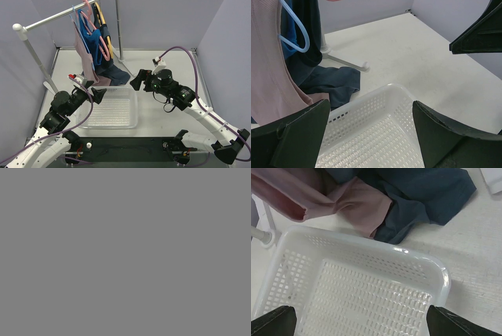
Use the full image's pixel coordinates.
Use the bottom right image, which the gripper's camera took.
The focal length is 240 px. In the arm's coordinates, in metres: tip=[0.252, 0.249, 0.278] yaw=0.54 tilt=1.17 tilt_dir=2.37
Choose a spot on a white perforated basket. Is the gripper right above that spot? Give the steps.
White perforated basket: at (444, 276)
Where the gripper would land: (445, 323)
Gap right in the image ≈ 0.024 m
Gap up in the image ≈ 0.054 m
Image right, in the arm's axes = (cos(yaw), sin(yaw)) = (cos(0.54), sin(0.54)) = (0.858, 0.514)
Image up, in the arm's axes = (-sin(yaw), cos(yaw)) = (-0.514, 0.858)
Move = gap right × image right + gap up × image up = 0.024 × (0.858, 0.514) + 0.054 × (-0.514, 0.858) = (-0.007, 0.059) m
Target = tip + move = (0.252, 0.249) + (-0.007, 0.059) = (0.245, 0.308) m
Length of the move = √((-0.007)² + 0.059²) = 0.059 m
Lined up (within 0.02 m)? 0.059 ≥ 0.02, so no
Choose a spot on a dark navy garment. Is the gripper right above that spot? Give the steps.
Dark navy garment: at (422, 177)
Where the gripper would land: (445, 323)
Gap right in the image ≈ -0.014 m
Gap up in the image ≈ 0.258 m
Image right, in the arm's axes = (cos(yaw), sin(yaw)) = (cos(0.54), sin(0.54)) = (0.858, 0.514)
Image up, in the arm's axes = (-sin(yaw), cos(yaw)) = (-0.514, 0.858)
Move = gap right × image right + gap up × image up = -0.014 × (0.858, 0.514) + 0.258 × (-0.514, 0.858) = (-0.145, 0.214) m
Target = tip + move = (0.252, 0.249) + (-0.145, 0.214) = (0.107, 0.463) m
Length of the move = √((-0.145)² + 0.214²) = 0.258 m
Lined up (within 0.02 m)? 0.258 ≥ 0.02, so no
